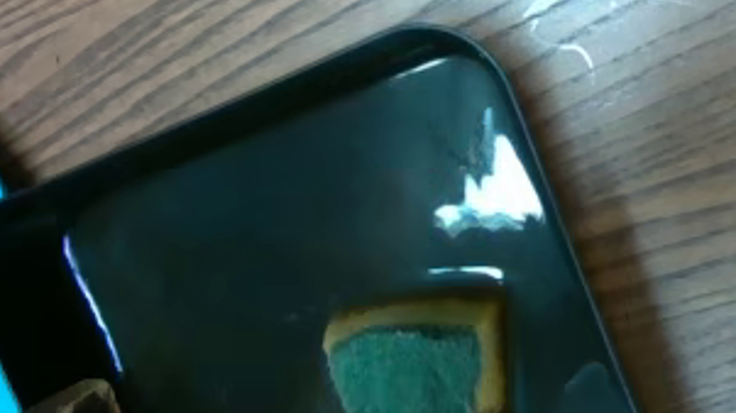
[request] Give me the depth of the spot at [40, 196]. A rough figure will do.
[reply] 27 cm
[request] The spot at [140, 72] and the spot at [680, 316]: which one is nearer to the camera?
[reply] the spot at [680, 316]
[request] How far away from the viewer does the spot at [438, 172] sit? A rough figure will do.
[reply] 25 cm
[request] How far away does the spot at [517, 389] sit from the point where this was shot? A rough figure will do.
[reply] 26 cm
